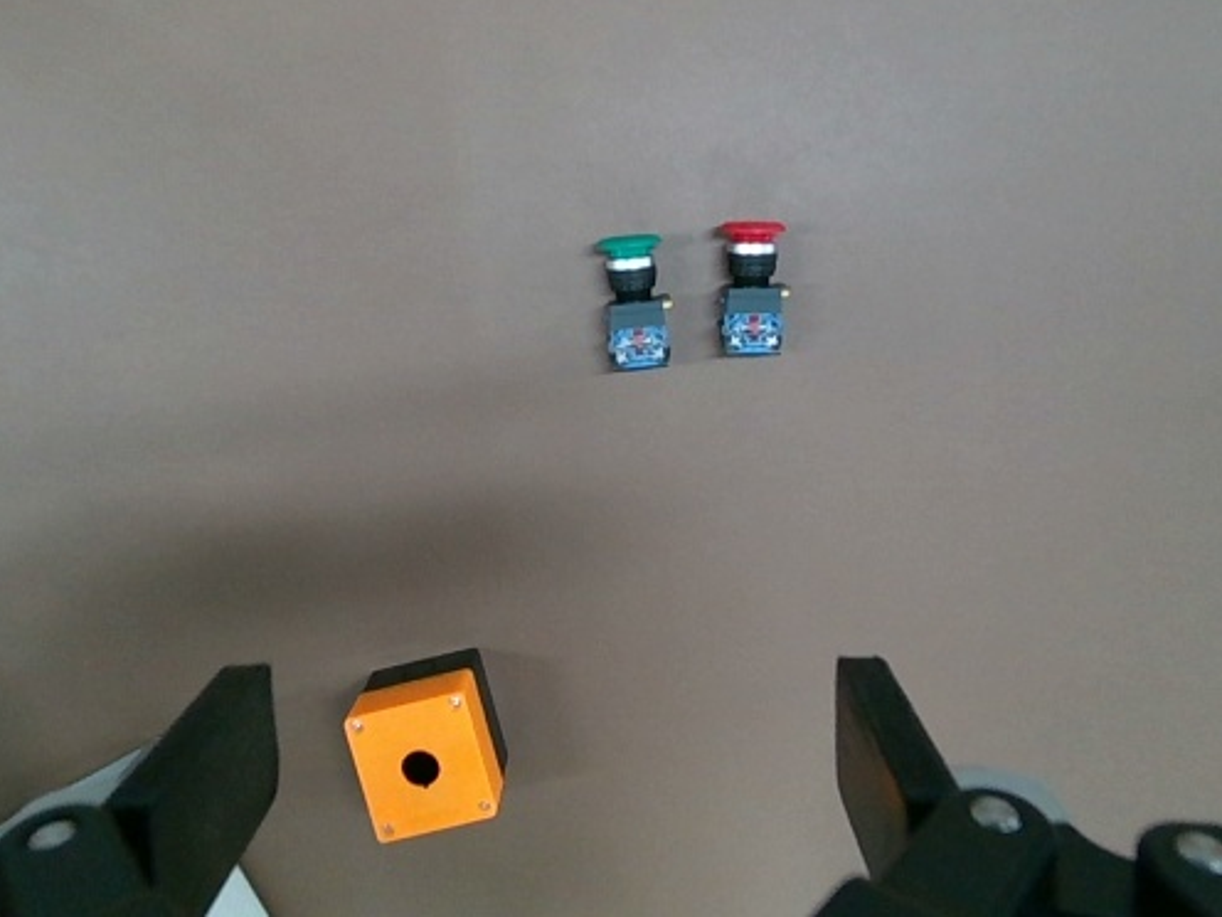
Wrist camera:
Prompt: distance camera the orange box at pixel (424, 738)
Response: It's 21.4 in away.

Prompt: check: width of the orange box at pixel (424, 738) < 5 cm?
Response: nope

